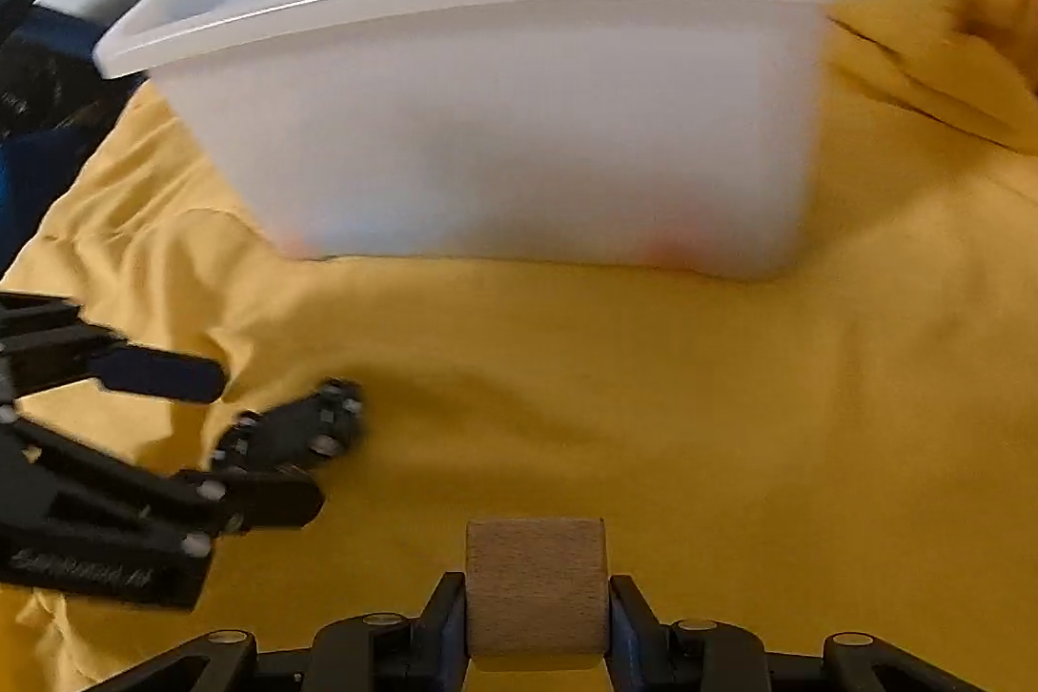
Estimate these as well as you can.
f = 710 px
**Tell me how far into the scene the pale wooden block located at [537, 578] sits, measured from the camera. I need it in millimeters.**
Somewhere near 122 mm.

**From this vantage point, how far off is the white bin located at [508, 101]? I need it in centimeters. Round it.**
It's roughly 21 cm from the lens.

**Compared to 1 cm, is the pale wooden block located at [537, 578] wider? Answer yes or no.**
Yes.

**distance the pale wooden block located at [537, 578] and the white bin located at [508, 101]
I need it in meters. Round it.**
Looks like 0.16 m.

